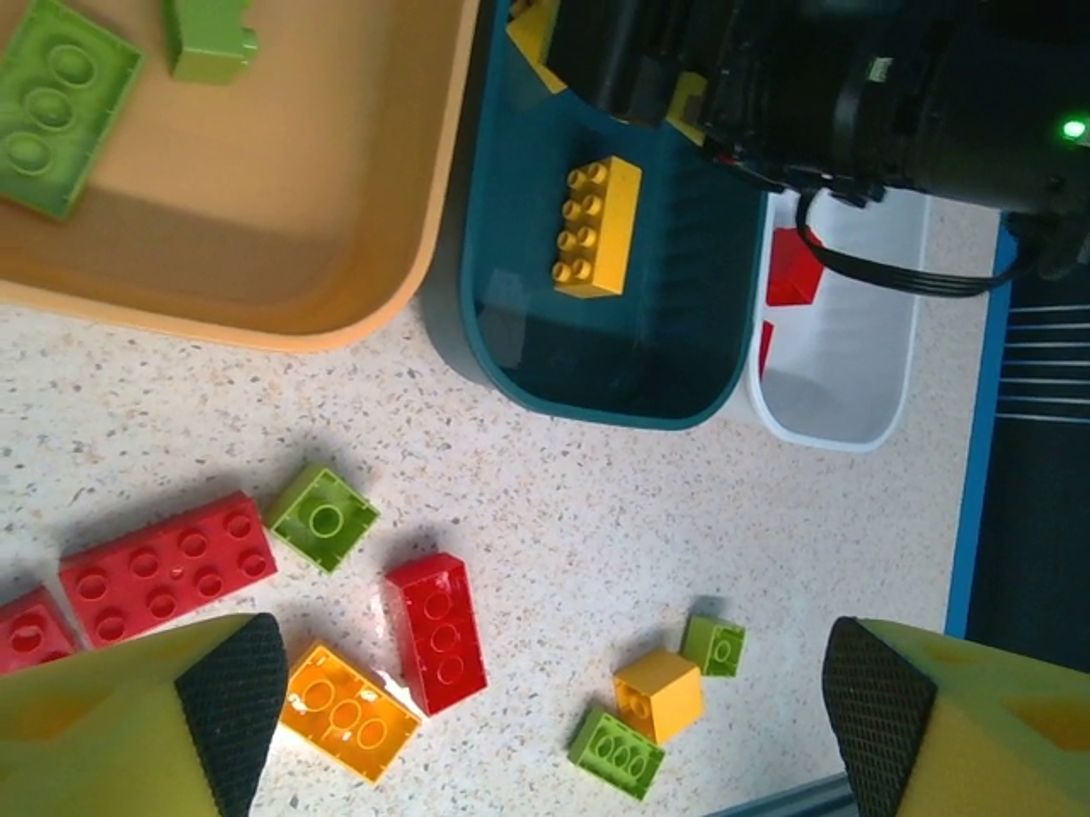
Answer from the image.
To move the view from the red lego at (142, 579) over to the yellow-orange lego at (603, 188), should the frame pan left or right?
Right
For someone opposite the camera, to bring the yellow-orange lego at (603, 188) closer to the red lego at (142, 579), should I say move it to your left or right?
Right
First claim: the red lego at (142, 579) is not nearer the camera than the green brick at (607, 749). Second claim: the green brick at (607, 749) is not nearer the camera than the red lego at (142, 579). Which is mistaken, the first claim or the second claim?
The first claim
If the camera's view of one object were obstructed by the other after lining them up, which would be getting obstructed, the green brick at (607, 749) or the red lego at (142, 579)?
The green brick
